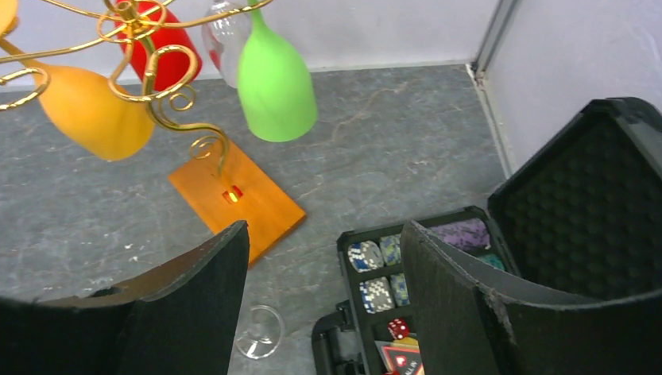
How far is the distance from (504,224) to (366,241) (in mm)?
181

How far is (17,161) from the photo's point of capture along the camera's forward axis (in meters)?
0.61

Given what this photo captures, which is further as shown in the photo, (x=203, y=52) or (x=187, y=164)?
(x=203, y=52)

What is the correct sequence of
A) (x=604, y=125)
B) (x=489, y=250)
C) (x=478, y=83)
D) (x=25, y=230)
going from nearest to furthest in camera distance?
(x=604, y=125) → (x=489, y=250) → (x=25, y=230) → (x=478, y=83)

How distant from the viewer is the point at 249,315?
46.9 centimetres

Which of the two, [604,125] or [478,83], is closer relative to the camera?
[604,125]

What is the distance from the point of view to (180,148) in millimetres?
610

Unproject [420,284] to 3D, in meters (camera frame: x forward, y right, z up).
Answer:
(0.116, 0.030, -0.033)

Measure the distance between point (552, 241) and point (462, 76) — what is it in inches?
15.41

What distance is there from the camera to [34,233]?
0.54 m

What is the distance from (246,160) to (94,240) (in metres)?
0.27

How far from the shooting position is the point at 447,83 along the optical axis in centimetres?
65.5

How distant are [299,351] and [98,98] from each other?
0.38m

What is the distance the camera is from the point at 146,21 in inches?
10.84

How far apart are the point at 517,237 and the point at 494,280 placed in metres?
0.40

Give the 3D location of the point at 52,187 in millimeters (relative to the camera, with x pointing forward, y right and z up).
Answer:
(582, -479, -1)

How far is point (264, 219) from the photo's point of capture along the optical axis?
0.51m

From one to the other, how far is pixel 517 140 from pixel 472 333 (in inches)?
22.88

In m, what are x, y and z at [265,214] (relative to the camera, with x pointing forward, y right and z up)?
(0.517, -0.099, -0.040)

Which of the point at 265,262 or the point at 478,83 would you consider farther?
the point at 478,83

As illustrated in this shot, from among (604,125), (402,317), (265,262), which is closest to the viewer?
(604,125)

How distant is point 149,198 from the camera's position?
56.4 cm

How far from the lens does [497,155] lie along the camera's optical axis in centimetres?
57.3
